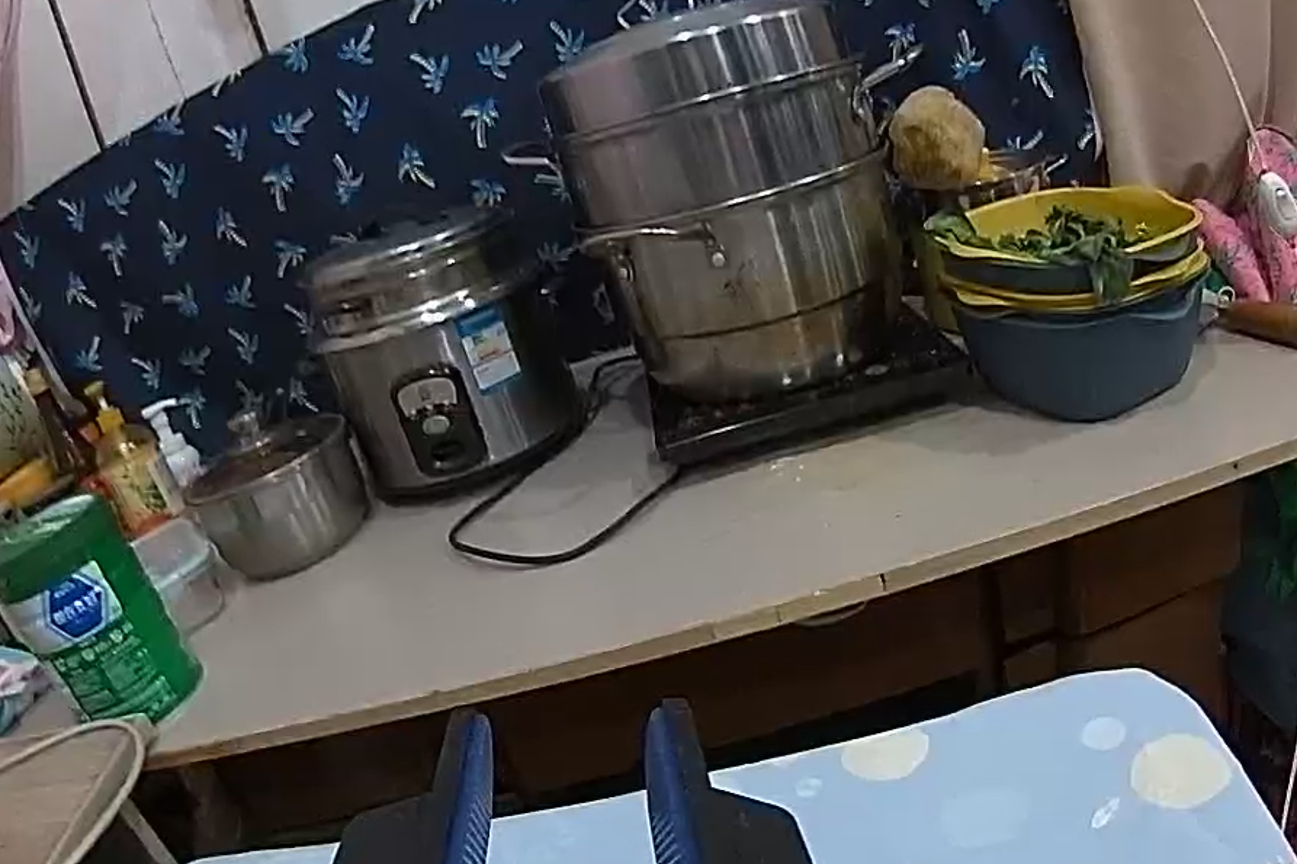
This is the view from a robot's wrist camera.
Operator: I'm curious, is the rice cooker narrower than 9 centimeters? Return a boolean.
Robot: False
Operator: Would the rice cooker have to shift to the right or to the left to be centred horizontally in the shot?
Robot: Right
